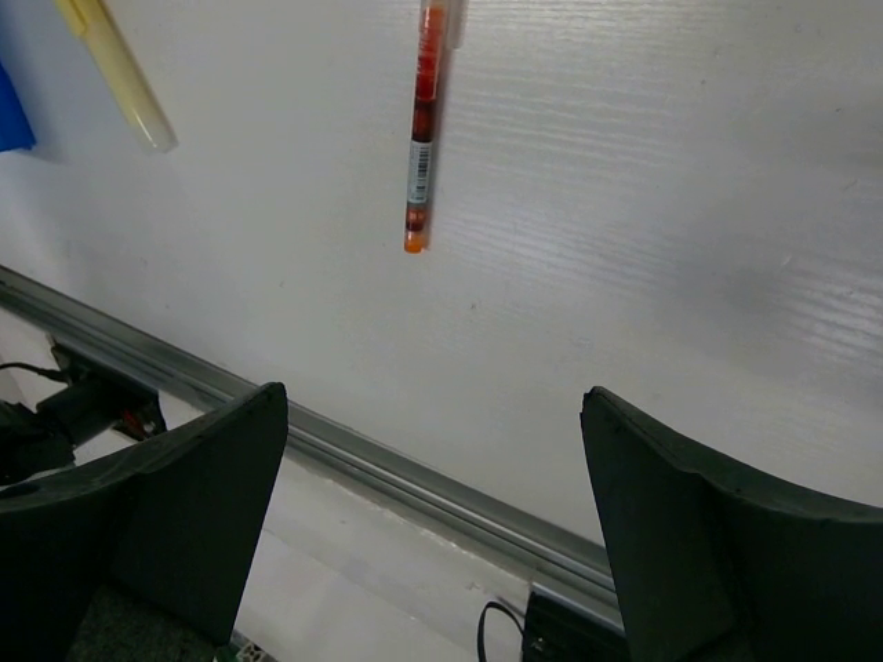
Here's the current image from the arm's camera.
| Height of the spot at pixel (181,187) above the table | 0.0 cm |
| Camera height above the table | 21.5 cm |
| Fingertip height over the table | 11.9 cm |
